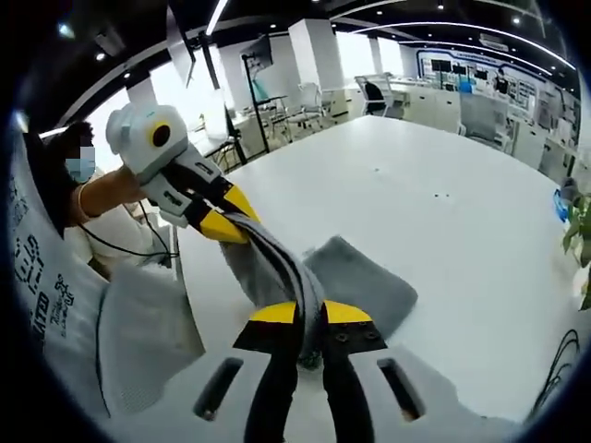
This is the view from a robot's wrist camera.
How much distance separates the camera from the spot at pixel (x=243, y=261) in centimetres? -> 19.7cm
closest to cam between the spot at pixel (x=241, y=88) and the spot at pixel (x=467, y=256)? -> the spot at pixel (x=467, y=256)
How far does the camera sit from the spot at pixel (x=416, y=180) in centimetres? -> 47.1cm
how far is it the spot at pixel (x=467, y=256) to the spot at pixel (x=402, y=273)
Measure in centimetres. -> 14.5cm
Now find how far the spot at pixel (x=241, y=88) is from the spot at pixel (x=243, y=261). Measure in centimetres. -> 506.7cm
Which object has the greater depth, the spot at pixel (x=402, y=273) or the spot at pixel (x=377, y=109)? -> the spot at pixel (x=377, y=109)
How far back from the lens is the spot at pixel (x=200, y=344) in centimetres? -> 25.3cm
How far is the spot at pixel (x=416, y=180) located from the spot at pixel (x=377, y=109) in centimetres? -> 212.3cm
